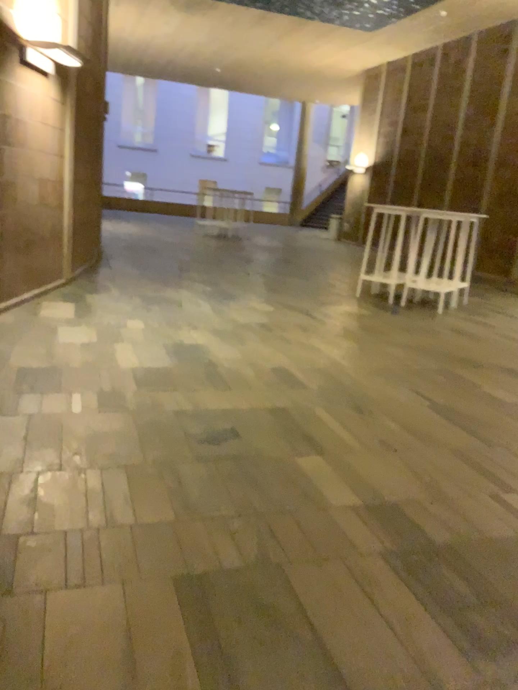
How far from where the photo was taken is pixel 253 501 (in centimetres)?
231

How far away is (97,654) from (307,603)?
625 mm

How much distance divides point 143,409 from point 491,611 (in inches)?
75.7

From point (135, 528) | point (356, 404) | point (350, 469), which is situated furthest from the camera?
point (356, 404)

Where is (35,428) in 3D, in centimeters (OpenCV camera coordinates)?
(-106, 43, 276)

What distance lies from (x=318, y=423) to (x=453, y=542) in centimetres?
114

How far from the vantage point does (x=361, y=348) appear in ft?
16.0

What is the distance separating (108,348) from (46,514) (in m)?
2.11

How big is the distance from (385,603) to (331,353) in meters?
2.91

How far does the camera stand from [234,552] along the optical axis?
198cm

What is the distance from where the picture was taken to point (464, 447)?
3.07 meters

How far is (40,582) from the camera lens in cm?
173

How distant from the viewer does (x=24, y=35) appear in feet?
15.8

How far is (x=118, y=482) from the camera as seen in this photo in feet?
7.70

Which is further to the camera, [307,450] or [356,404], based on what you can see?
[356,404]

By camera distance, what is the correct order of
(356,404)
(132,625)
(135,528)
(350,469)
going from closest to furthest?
1. (132,625)
2. (135,528)
3. (350,469)
4. (356,404)

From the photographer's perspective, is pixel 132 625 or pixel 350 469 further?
pixel 350 469

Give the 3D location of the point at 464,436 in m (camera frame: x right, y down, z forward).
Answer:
(1.15, 0.55, 3.22)

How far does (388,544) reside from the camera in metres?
2.12

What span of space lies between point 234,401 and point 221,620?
1769mm

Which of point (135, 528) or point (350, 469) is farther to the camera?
point (350, 469)

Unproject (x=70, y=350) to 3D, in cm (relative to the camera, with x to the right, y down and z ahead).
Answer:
(-128, 9, 395)

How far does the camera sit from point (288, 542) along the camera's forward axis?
81.5 inches
